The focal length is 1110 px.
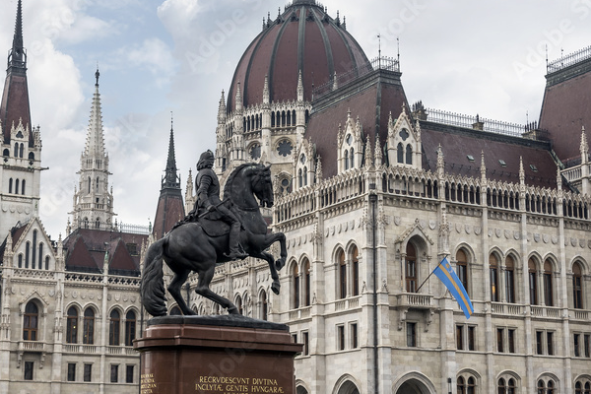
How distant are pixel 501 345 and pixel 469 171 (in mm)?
11427

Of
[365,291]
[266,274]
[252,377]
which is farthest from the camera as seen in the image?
[266,274]

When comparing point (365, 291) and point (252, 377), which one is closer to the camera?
point (252, 377)

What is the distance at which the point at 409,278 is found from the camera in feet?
219

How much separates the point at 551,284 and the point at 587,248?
3.59 metres

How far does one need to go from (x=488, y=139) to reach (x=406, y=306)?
16.4 metres

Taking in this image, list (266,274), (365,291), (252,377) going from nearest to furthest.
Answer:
(252,377) → (365,291) → (266,274)

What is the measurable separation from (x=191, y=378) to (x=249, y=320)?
2.74 metres

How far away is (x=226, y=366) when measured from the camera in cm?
3174

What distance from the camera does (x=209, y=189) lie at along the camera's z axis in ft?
115

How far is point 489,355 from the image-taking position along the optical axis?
66.9 meters

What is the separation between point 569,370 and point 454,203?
42.9 ft

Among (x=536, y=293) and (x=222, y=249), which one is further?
(x=536, y=293)

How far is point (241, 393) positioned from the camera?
104ft

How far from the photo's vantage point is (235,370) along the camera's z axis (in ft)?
104

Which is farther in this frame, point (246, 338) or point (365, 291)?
point (365, 291)

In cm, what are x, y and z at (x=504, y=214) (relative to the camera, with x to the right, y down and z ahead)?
(1320, 109, 6995)

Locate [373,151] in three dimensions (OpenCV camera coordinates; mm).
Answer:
(4820, -2816, 68338)

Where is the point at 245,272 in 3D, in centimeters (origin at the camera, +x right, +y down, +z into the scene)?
(-353, 535, 7870)

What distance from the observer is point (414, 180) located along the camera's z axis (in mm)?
67368

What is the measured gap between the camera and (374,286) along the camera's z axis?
2526 inches

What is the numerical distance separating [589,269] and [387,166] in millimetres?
16003

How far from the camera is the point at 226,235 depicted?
34308 millimetres
